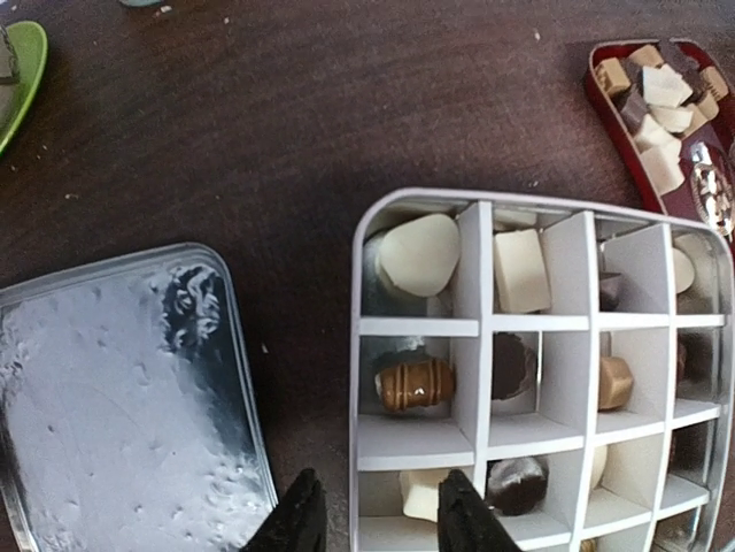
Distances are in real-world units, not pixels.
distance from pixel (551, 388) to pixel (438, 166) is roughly 4.7 inches
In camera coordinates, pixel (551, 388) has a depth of 6.1 inches.
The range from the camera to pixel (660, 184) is 6.9 inches.
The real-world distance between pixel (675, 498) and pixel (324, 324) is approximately 7.7 inches.
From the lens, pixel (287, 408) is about 6.7 inches away.
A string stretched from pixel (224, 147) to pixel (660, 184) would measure 9.5 inches.
